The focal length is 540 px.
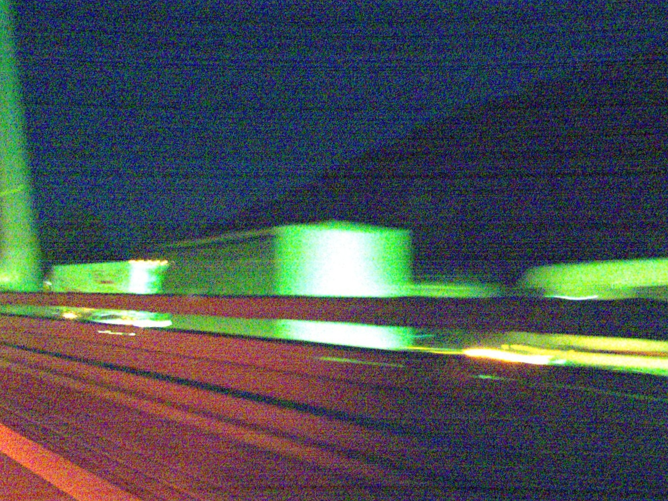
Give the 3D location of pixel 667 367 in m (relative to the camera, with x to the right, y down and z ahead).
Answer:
(1.31, 0.45, 2.08)

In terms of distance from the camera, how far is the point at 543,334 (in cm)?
237

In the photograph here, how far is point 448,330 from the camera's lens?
110 inches

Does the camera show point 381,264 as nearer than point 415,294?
No

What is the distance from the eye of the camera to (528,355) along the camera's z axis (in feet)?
8.12

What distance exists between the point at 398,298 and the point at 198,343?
945cm

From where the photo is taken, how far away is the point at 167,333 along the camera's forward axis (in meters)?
12.6

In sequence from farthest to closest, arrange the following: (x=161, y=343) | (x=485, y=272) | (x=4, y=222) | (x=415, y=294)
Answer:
1. (x=485, y=272)
2. (x=161, y=343)
3. (x=4, y=222)
4. (x=415, y=294)

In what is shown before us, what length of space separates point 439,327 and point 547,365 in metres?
0.70

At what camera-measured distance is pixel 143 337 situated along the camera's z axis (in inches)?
545

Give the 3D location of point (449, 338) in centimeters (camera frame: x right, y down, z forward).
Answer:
(59, 43, 272)

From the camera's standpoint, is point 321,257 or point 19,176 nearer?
point 321,257

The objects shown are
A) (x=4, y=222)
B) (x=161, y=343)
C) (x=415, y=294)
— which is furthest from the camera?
(x=161, y=343)

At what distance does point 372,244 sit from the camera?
36.0 feet

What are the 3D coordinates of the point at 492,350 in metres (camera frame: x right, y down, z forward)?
(0.76, 0.47, 2.56)

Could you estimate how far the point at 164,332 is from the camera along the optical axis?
1274 centimetres

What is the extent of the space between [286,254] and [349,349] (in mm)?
2119

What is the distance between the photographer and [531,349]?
2.53m

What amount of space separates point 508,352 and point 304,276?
7026mm

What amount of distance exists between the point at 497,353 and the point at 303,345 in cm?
727

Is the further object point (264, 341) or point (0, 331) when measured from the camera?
point (264, 341)

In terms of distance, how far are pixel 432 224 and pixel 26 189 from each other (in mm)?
52898

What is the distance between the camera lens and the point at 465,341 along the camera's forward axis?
2721mm
